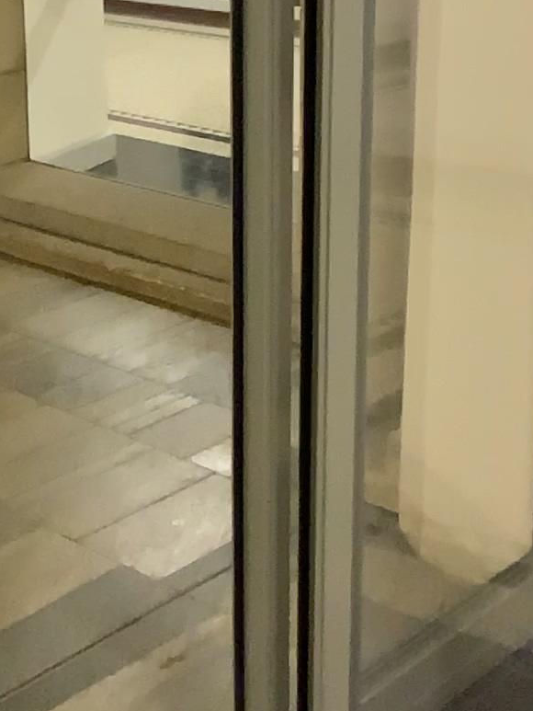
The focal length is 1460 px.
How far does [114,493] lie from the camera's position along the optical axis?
11.2 ft

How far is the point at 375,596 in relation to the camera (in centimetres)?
218

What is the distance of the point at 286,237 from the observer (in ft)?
6.45

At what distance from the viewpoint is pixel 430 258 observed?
1.99 metres

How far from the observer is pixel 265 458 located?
208cm

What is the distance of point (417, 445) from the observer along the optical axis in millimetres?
2085

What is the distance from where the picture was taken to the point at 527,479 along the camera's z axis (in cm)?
212

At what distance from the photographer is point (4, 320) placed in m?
4.45
